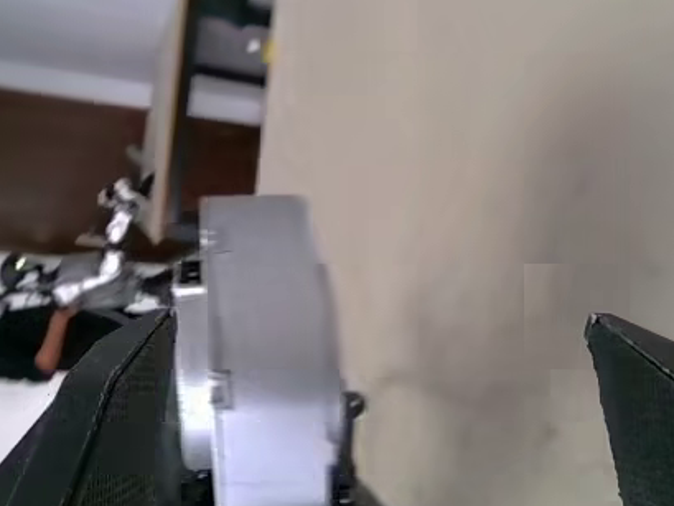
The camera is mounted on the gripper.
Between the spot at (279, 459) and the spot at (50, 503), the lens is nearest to the spot at (50, 503).
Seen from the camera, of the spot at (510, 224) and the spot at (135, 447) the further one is the spot at (510, 224).
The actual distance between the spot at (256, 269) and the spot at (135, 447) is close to 90 millimetres.
